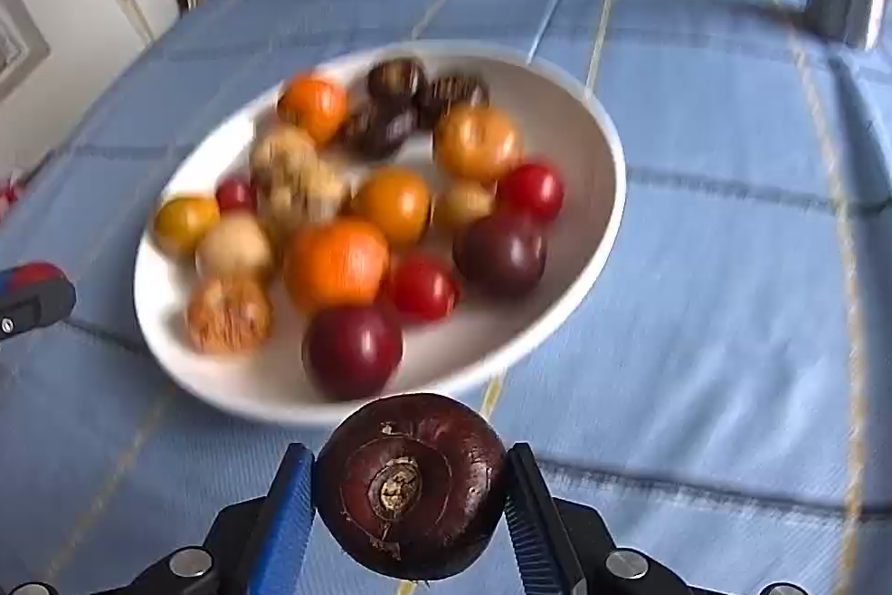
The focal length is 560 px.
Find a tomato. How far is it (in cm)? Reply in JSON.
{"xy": [531, 188], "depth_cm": 24.4}
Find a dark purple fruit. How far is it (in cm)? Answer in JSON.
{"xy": [410, 486], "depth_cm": 10.8}
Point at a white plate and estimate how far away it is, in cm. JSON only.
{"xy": [566, 127], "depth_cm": 27.6}
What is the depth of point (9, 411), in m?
0.299
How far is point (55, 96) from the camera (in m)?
1.162
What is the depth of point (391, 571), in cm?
10.8
